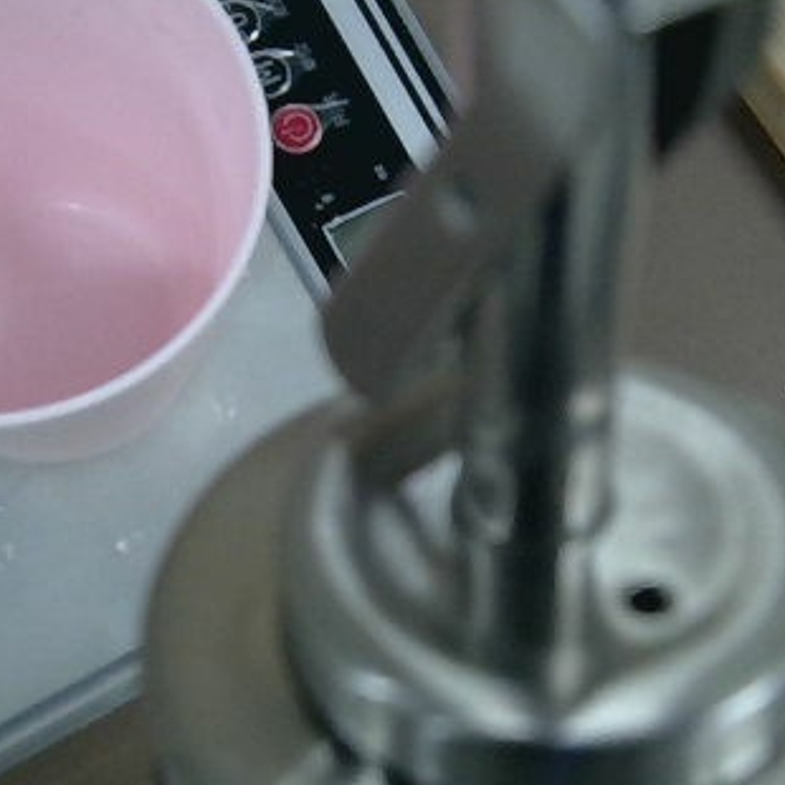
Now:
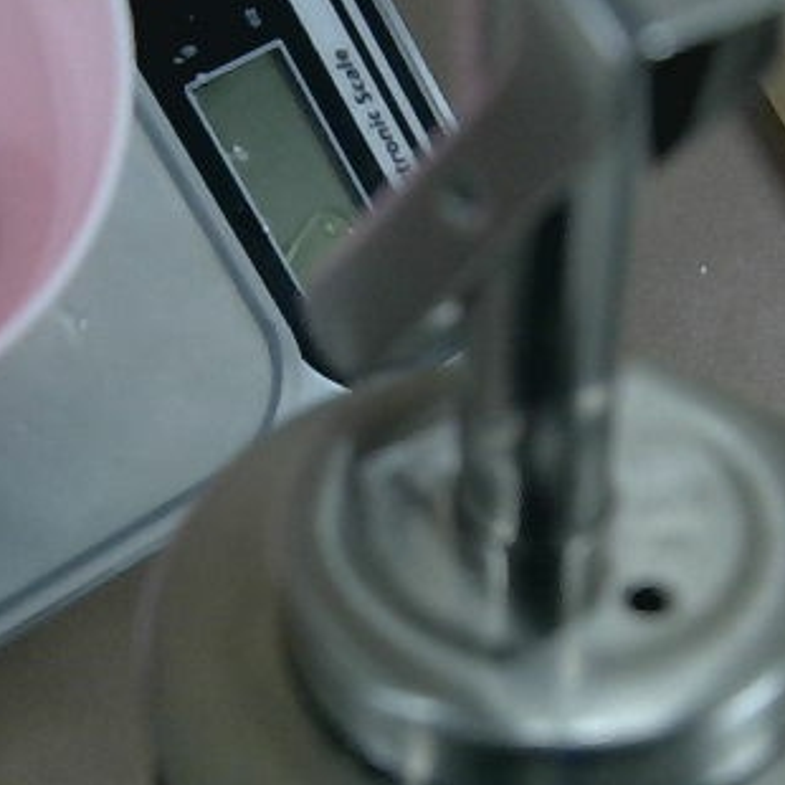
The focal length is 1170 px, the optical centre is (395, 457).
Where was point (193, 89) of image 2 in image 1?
[330, 229]
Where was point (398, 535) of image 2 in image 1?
moved
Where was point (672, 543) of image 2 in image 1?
moved
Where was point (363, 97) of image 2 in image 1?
hidden
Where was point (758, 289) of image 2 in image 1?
out of view
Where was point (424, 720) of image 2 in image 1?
moved
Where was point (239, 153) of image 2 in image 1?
hidden
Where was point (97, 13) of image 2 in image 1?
[246, 124]
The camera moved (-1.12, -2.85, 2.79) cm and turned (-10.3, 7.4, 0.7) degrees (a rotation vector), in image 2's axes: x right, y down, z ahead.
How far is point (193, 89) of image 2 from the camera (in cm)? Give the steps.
Match in image 1: (330, 229)
Lens distortion: small
Corrected for the turn = (330, 229) rotated by (10.3, -7.4, -0.7) degrees = (164, -4)
Disparity in y = -4 - 89 = -93 px
Pixels from centre = -4 - 457 = -461 px
Depth = (focal length · move down - pixels from centre · move ahead) / disparity = (1170 · (-2.85) - (-461) · 2.79) / (-93) = (-3334.5 - (-1286.19)) / (-93) = -2048.31 / (-93) = 22.0 cm
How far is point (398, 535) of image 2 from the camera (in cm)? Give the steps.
Match in image 1: it moved, so can't triangulate
Depth by eye ≈ 11.1 cm
